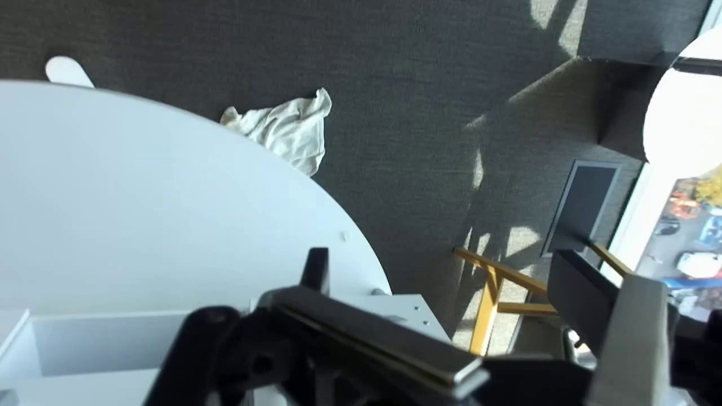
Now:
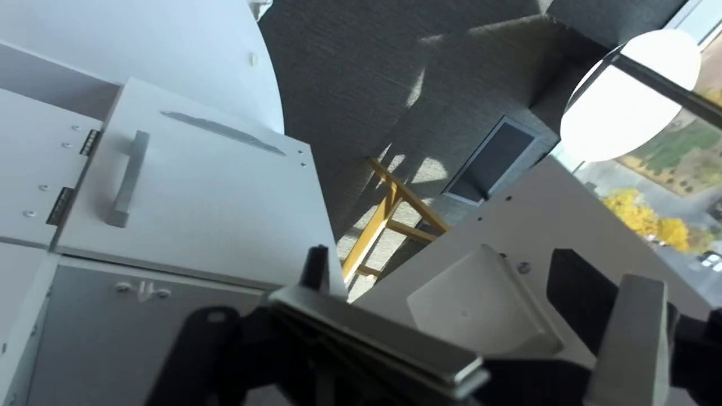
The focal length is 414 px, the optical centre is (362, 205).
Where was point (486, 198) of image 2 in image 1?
[590, 245]
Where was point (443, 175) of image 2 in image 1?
[535, 238]
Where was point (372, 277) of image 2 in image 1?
hidden
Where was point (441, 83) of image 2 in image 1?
[500, 155]
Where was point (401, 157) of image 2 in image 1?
[487, 236]
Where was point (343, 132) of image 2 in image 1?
[422, 234]
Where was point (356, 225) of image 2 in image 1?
[465, 317]
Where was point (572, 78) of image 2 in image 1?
[632, 101]
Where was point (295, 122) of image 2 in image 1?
[375, 241]
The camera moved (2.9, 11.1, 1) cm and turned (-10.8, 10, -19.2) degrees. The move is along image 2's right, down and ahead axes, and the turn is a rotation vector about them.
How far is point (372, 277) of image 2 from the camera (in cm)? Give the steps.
In image 1: hidden, so can't triangulate
Estimated depth: about 198.5 cm
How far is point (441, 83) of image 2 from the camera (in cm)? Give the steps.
In image 1: (500, 155)
Lens distortion: small
Without the rotation = (500, 155) rotated by (10.8, -10, 19.2) degrees = (449, 115)
Disparity in y = 115 - 83 = 32 px
Pixels from centre = 115 - 205 = -90 px
Depth = (focal length * move down - pixels from centre * move ahead) / disparity = (414 * 11.1 - (-90) * 1) / 32 = (4595.4 - (-90)) / 32 = 4685.4 / 32 = 146.4 cm
